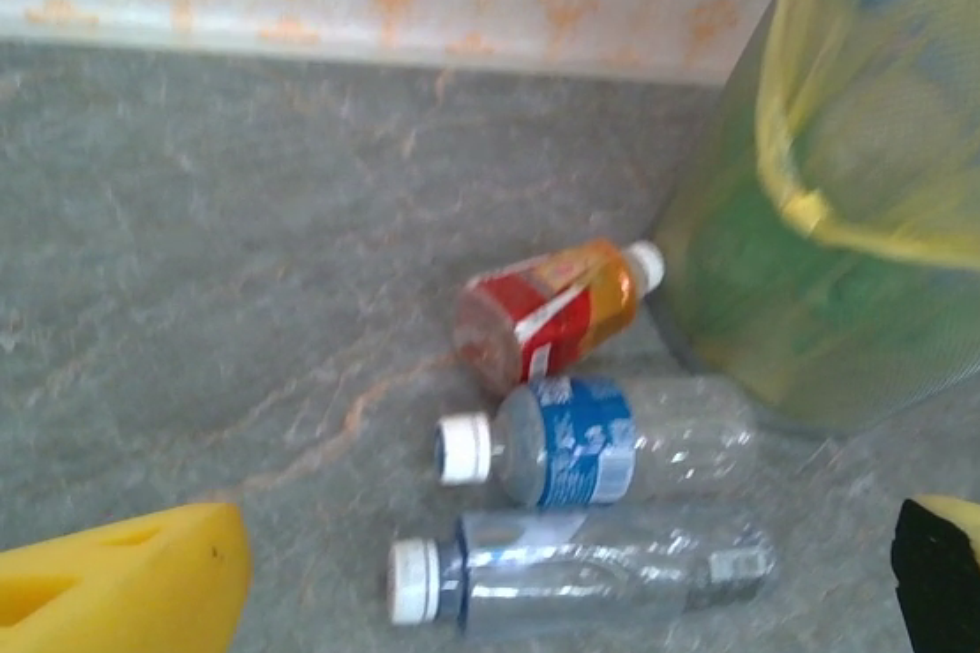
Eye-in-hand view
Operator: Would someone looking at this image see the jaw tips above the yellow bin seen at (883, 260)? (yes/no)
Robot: no
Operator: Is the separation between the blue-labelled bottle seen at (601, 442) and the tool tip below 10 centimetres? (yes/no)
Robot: no
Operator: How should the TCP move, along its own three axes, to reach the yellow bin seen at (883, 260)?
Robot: right by 13.8 centimetres; down by 5.2 centimetres; forward by 20.7 centimetres
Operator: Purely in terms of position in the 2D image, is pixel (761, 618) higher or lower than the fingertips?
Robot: lower
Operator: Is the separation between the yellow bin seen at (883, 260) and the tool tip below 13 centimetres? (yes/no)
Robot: no
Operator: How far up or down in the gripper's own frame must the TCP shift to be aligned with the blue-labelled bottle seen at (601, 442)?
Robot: down by 13.7 centimetres
